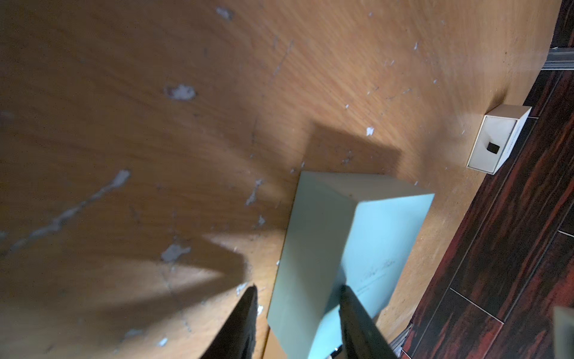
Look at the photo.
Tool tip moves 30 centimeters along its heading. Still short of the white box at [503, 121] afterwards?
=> no
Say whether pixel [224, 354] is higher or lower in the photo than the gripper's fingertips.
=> lower
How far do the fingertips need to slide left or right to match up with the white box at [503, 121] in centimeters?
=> right by 29.9 centimeters
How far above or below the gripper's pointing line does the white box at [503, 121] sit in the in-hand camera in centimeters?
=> up by 3.0 centimeters
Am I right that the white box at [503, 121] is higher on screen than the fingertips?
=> yes
